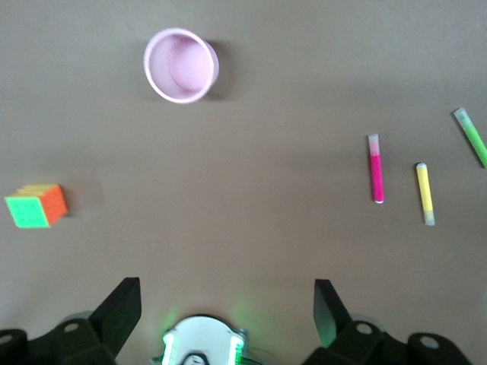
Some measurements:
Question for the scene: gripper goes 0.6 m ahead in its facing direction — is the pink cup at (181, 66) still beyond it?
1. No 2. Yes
1
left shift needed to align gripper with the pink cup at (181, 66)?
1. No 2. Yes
2
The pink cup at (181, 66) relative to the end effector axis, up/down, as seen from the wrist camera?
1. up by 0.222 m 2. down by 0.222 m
1
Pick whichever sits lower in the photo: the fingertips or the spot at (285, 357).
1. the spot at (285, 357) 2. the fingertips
1
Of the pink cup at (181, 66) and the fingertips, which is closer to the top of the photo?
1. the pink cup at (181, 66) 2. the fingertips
1
